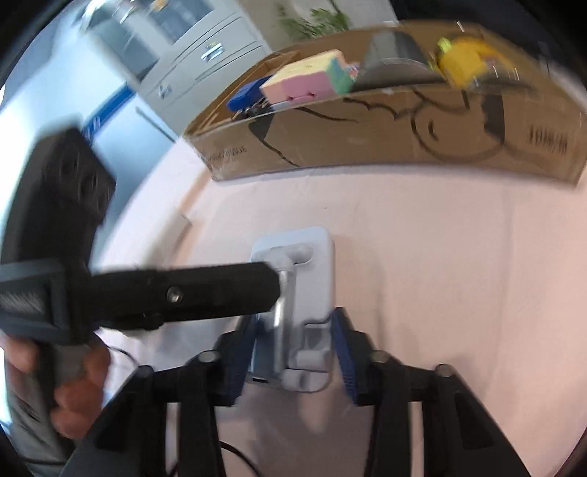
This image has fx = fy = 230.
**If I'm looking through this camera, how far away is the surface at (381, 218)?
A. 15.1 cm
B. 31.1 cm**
A

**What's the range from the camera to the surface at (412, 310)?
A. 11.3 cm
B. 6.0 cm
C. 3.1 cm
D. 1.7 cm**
A

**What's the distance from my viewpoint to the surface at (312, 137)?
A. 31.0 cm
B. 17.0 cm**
B

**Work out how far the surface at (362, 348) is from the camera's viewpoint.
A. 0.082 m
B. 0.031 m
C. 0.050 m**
A

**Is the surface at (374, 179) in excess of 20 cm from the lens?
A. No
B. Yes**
A

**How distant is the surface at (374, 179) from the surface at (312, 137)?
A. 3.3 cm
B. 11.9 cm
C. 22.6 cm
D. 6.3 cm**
D

